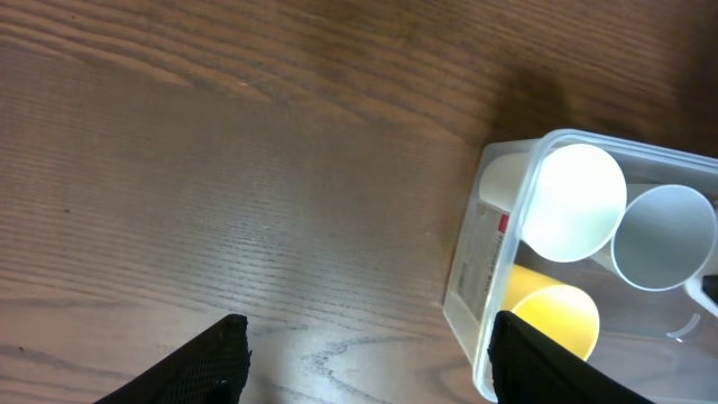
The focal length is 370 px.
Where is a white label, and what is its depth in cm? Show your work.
Pixel: (477, 253)
Edges: (464, 301), (491, 206)
Size in pixels = √((491 − 464)² + (301 − 206)²) = 99 px
True size ≈ 7.9 cm
Depth = focal length × true size ÷ size in pixels = 370 × 7.9 ÷ 99 = 29.5 cm
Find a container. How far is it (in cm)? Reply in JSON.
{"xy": [654, 354], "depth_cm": 38.2}
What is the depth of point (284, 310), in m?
0.32
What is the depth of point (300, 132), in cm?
28.9
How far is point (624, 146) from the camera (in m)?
0.22
